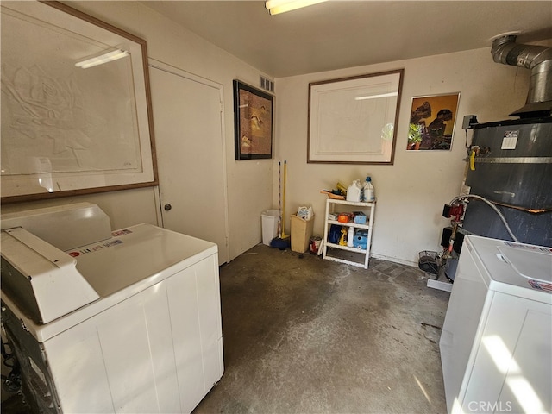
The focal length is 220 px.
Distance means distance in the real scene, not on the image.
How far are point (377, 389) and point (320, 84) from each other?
3228mm

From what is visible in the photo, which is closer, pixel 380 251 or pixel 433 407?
pixel 433 407

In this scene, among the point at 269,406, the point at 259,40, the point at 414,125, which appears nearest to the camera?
the point at 269,406

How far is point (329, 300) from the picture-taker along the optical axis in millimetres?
2188

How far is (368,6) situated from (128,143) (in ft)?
6.62

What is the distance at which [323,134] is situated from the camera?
10.3 ft

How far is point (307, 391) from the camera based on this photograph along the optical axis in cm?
136

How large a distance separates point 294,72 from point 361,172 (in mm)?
1620

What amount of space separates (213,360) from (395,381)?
115 cm

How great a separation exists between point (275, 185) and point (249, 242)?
39.8 inches

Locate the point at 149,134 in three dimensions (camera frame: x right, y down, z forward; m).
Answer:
(-0.99, -0.57, 1.75)

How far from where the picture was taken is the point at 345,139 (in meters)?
3.01

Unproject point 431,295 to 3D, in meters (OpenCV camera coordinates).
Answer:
(1.59, 0.90, 2.29)

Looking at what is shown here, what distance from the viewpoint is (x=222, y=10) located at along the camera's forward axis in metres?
1.71

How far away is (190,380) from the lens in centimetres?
116

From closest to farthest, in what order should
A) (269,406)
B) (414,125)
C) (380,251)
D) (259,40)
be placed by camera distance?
(269,406), (259,40), (414,125), (380,251)

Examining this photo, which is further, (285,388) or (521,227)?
(521,227)

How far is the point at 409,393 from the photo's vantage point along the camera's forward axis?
1357mm

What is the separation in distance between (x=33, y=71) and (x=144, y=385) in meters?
1.66

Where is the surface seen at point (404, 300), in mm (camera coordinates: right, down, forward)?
(1269, 921, 2205)

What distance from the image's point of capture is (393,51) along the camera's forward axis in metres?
2.35

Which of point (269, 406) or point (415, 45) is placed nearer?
point (269, 406)

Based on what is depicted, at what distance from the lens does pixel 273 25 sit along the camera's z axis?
6.26 feet
